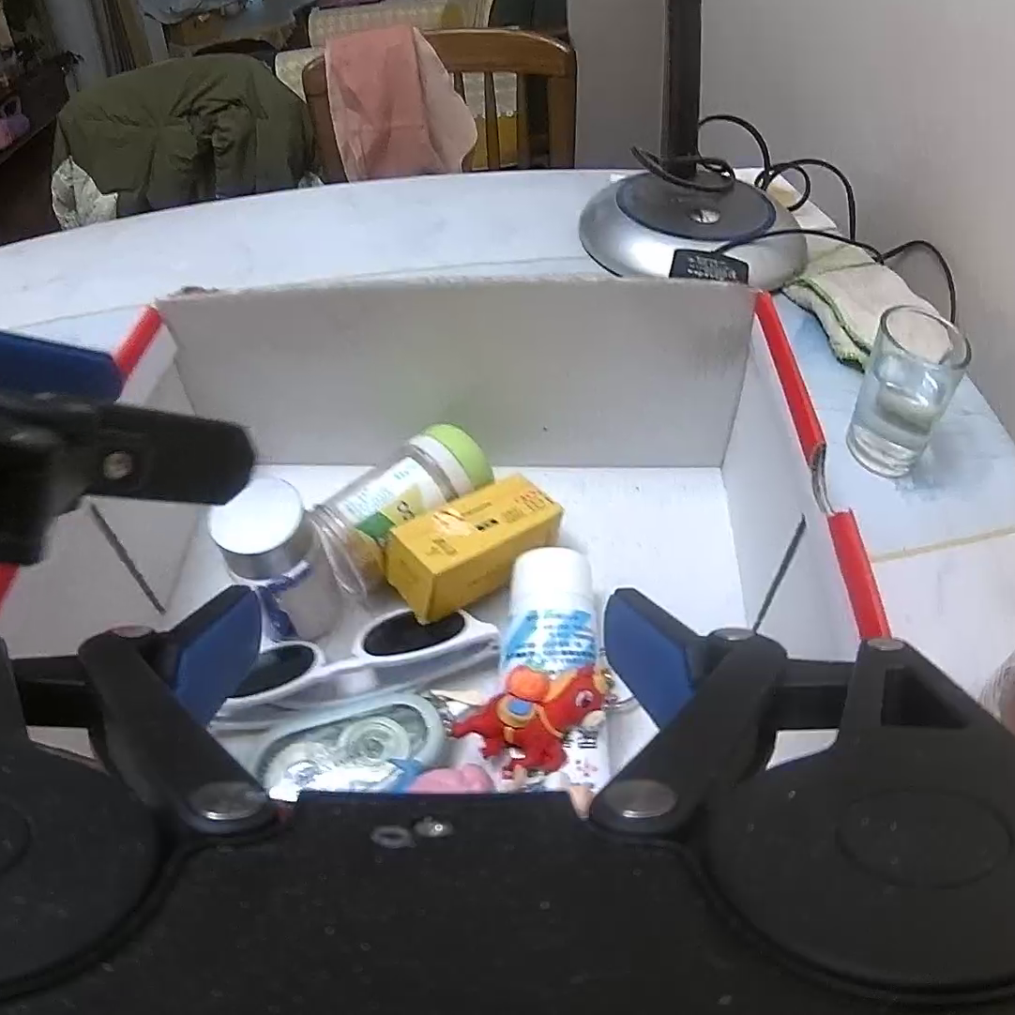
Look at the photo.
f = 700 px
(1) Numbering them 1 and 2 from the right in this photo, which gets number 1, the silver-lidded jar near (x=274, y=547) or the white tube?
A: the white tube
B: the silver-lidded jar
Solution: A
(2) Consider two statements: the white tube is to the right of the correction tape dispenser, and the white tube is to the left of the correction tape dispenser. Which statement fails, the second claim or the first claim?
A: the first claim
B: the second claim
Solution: B
